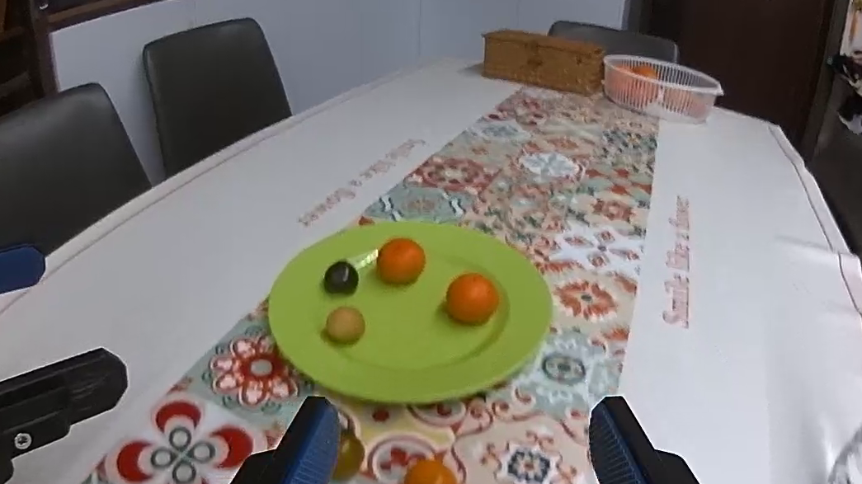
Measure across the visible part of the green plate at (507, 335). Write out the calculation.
Actual span ≈ 21.6 cm
Edges: (267, 313), (553, 313)
Span in pixels = 553 - 267 = 286 px
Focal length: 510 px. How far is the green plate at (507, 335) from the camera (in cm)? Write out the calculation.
Depth = focal length · actual span / span in pixels = 510 · 21.6 / 286 = 38.5 cm
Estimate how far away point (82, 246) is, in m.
0.455
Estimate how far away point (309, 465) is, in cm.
9.7
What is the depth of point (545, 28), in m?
1.854
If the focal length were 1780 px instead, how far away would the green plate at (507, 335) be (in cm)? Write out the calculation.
Depth = focal length · actual span / span in pixels = 1780 · 21.6 / 286 = 134.4 cm
